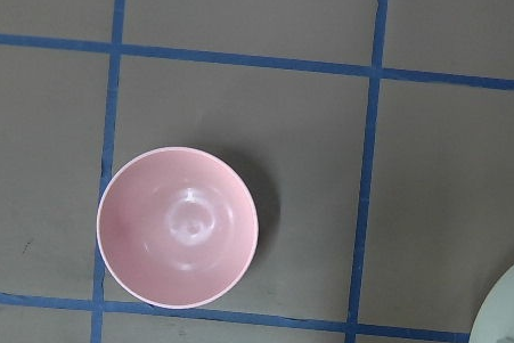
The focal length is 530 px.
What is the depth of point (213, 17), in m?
0.481
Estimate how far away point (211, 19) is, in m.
0.481
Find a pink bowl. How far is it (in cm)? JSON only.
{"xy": [177, 215], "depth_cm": 48.2}
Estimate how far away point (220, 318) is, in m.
0.495
